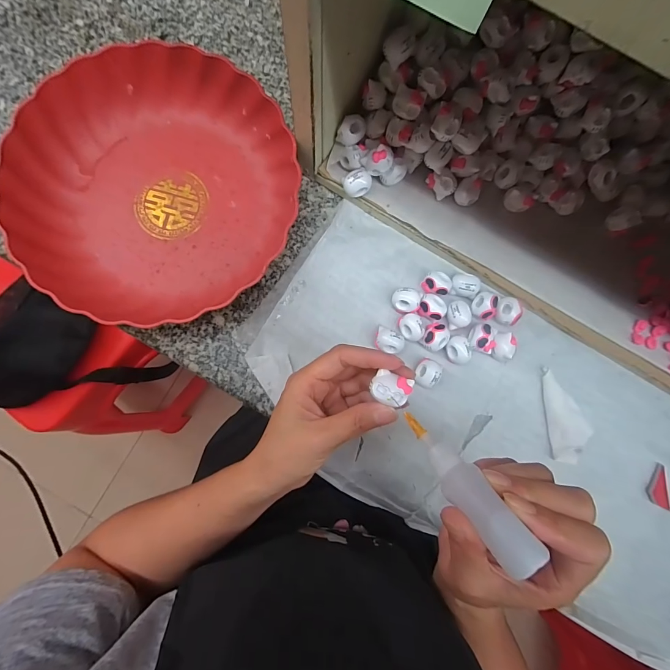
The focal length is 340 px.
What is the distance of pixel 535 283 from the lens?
0.319 meters

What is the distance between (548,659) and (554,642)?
0.066 metres

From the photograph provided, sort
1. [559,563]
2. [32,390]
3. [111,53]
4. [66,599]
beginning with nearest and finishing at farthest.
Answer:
[559,563] < [66,599] < [111,53] < [32,390]

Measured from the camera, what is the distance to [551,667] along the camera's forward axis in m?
0.943

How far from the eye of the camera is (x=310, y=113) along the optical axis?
24.6 centimetres

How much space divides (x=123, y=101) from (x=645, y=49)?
15.33 inches

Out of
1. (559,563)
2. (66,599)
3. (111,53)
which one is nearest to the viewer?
(559,563)

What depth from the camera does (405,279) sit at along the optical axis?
328mm

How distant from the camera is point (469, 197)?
307mm

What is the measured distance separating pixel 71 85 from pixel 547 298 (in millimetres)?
467

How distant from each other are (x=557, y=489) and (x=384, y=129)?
0.291 metres

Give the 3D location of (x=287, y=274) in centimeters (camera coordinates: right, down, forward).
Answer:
(-4.5, -5.7, 32.6)

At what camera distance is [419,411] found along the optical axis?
12.42 inches

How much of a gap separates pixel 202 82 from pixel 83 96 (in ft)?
0.347

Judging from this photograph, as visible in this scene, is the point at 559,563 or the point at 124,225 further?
the point at 124,225

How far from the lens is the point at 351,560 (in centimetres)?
25.5

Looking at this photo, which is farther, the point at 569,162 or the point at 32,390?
the point at 32,390

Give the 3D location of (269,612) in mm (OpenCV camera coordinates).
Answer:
(-39, 167, 206)

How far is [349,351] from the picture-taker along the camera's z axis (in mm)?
222

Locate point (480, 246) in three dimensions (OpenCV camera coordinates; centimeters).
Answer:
(13.6, -8.3, 32.0)

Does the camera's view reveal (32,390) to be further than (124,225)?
Yes

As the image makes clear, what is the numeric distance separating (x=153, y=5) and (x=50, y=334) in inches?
17.61

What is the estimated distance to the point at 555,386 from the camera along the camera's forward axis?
31.6 centimetres
